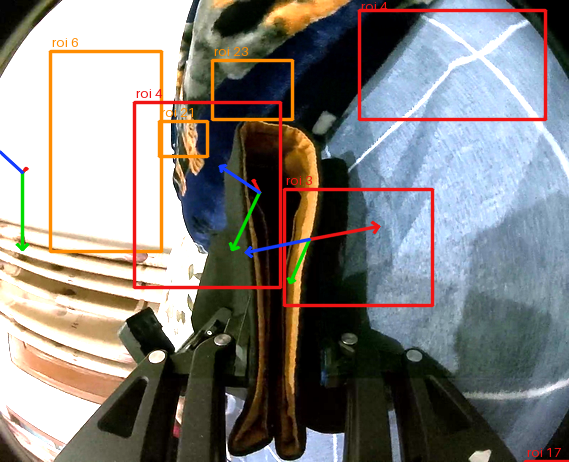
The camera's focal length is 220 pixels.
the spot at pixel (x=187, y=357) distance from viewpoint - 7 cm
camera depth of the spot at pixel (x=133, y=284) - 90 cm
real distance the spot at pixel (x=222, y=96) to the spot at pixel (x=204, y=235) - 27 cm
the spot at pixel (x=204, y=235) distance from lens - 36 cm
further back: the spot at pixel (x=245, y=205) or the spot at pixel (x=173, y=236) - the spot at pixel (x=173, y=236)
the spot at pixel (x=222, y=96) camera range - 12 cm
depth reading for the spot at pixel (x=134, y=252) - 94 cm
